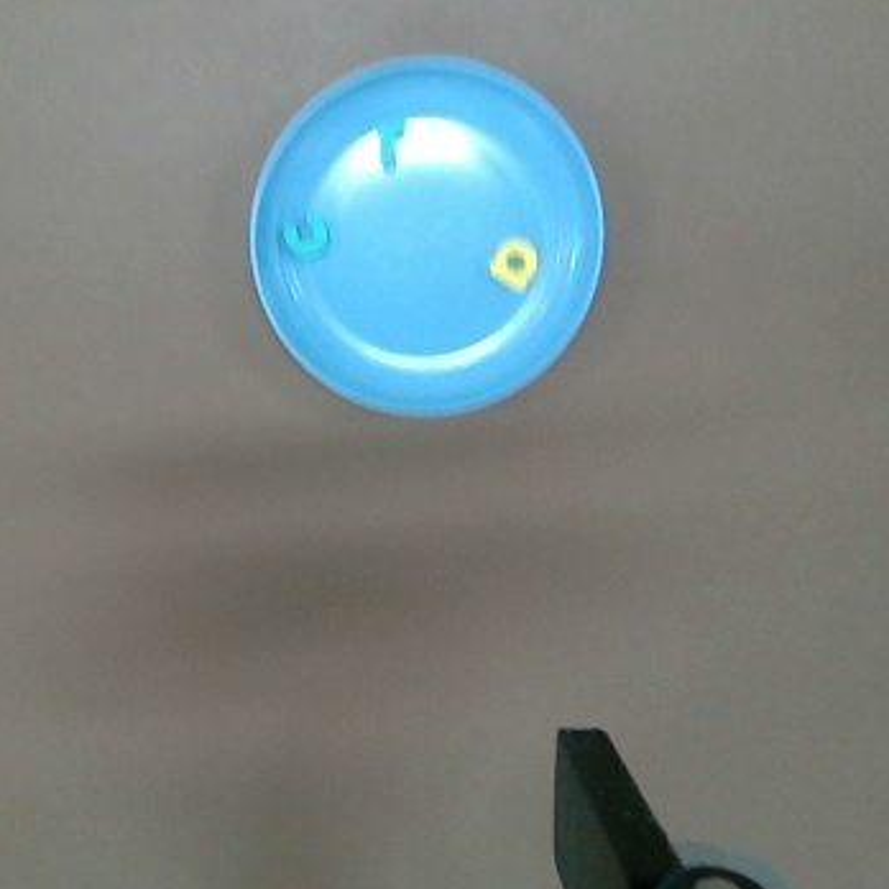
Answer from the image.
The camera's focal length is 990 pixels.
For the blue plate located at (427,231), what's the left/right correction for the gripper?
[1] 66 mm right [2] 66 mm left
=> [1]
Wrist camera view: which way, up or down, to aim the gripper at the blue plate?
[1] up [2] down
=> [1]
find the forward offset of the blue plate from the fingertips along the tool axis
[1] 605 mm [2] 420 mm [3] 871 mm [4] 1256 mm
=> [2]
